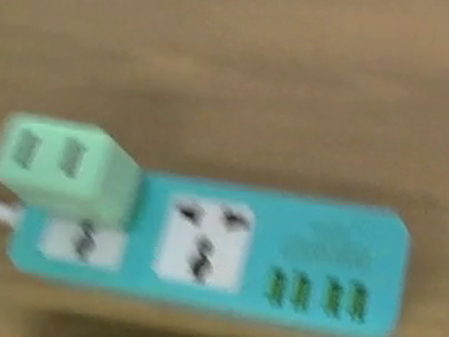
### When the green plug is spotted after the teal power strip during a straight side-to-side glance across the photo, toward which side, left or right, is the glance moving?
left

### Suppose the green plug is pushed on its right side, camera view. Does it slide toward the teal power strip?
no

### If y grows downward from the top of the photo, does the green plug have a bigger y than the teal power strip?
no

